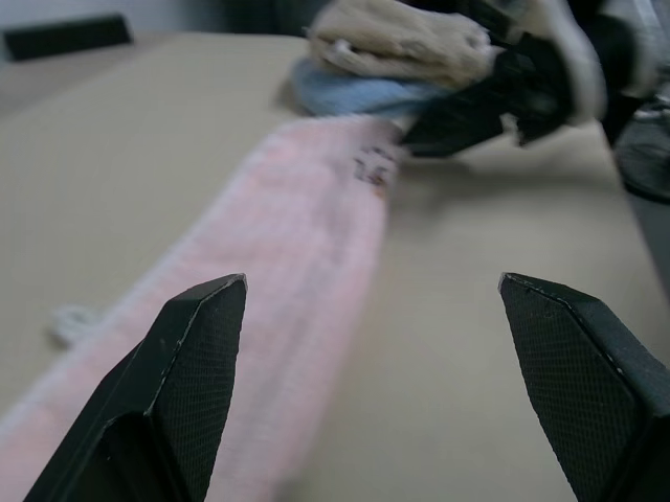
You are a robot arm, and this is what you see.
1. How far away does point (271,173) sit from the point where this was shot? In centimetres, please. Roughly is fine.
It's about 31 cm away.
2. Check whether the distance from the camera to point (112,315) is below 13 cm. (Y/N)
N
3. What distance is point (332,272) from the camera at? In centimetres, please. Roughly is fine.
23 cm, roughly.
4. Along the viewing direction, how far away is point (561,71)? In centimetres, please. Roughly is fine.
24 cm.
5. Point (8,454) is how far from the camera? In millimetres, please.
Around 155 mm.
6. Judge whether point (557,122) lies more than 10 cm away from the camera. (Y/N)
Y
